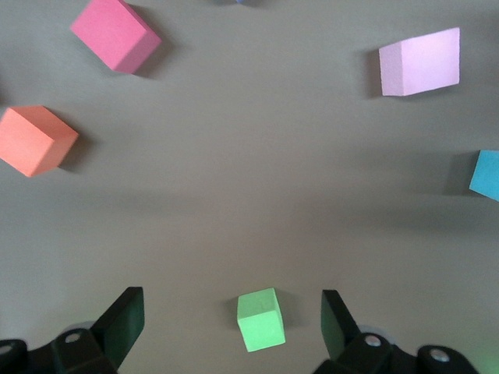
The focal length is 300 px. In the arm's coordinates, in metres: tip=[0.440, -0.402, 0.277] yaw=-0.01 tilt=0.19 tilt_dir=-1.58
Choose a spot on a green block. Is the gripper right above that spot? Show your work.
Green block: at (262, 319)
Where the gripper would land: (244, 178)
Error right in the picture ~ 0.022 m
Error up in the picture ~ -0.198 m
Picture right, in the arm's axes = (cos(yaw), sin(yaw)) = (cos(-0.01), sin(-0.01)) = (1.000, -0.010)
Picture up, in the arm's axes = (-sin(yaw), cos(yaw)) = (0.010, 1.000)
Move = error right * picture right + error up * picture up = 0.022 * (1.000, -0.010) + (-0.198) * (0.010, 1.000) = (0.020, -0.198) m
Goal = tip + move = (0.440, -0.402) + (0.020, -0.198) = (0.460, -0.600) m
Length of the move = sqrt(0.020**2 + (-0.198)**2) = 0.199 m
Lined up (within 0.02 m)? 0.199 >= 0.02, so no
